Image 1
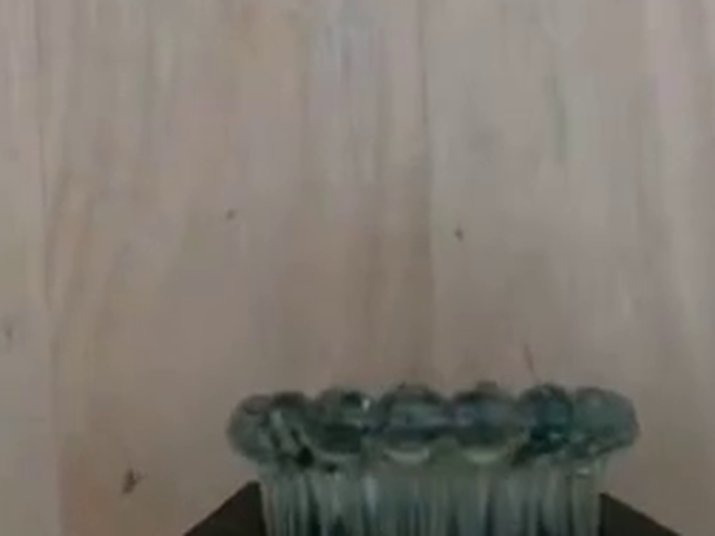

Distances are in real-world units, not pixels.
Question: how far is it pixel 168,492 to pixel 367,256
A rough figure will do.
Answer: About 0.04 m.

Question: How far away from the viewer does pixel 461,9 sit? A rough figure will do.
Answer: About 0.11 m.

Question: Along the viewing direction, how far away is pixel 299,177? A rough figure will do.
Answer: About 0.11 m.

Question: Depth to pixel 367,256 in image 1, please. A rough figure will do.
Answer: About 0.11 m.

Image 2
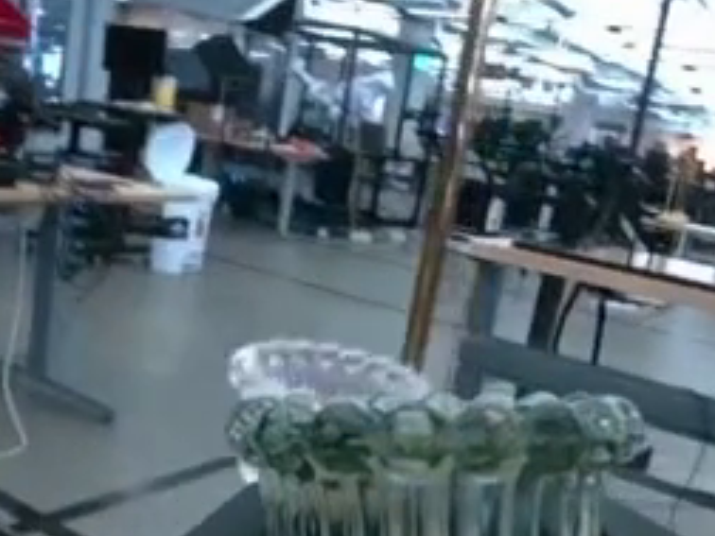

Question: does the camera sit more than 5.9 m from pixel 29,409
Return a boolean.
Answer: False

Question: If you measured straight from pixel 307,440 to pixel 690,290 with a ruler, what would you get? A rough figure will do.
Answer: About 2.39 m.

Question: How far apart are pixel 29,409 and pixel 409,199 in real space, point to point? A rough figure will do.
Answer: About 3.29 m.

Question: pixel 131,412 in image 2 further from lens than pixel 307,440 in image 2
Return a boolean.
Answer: True

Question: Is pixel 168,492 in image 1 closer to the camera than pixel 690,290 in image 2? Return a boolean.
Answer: True

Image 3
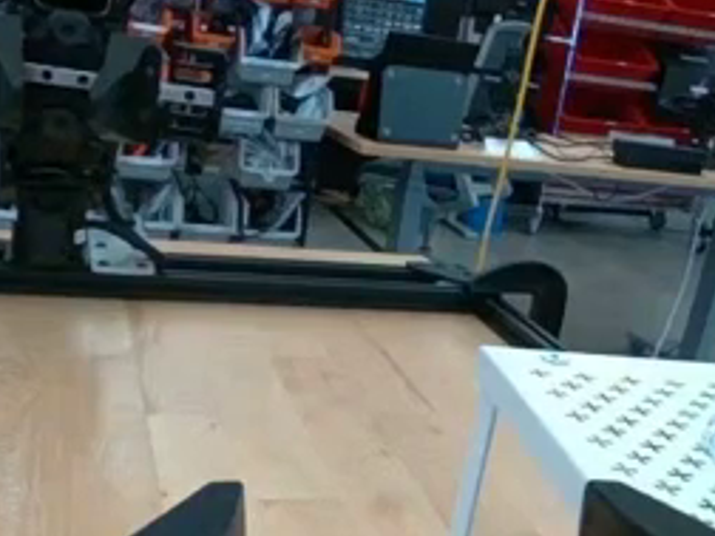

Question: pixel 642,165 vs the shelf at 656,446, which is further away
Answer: Pixel 642,165.

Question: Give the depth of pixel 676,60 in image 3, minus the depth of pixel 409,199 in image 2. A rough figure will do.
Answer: -0.99 m.

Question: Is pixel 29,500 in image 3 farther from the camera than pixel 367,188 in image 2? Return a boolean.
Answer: False

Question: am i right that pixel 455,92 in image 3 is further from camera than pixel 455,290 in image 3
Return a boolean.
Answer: True

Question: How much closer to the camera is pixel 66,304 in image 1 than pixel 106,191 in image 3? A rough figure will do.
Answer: 0.63 m.

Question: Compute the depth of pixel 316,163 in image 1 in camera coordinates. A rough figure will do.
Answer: About 0.11 m.

